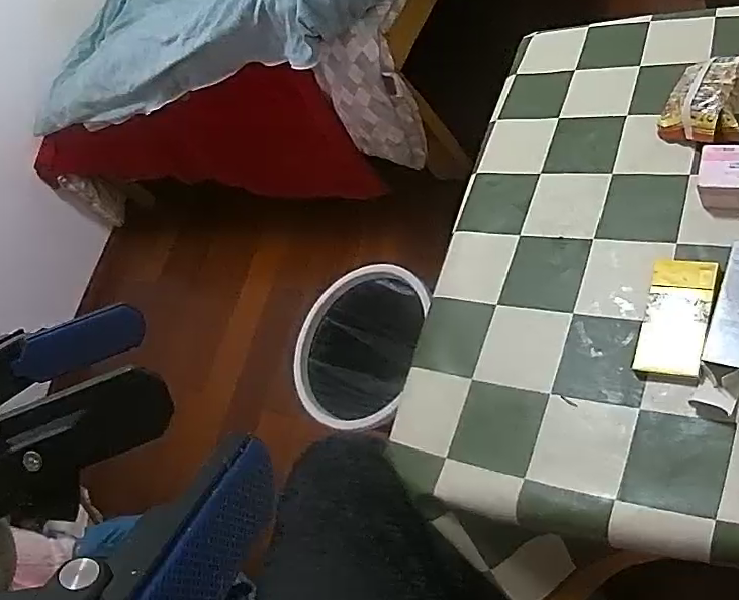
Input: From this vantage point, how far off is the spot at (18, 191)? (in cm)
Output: 193.7 centimeters
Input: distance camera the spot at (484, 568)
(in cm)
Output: 56.4 centimeters
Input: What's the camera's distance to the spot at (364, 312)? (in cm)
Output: 101.2 centimeters
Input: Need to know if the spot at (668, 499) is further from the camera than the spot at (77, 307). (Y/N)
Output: N
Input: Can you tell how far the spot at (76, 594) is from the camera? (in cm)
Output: 8.8 centimeters
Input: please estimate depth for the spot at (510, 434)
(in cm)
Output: 51.7 centimeters
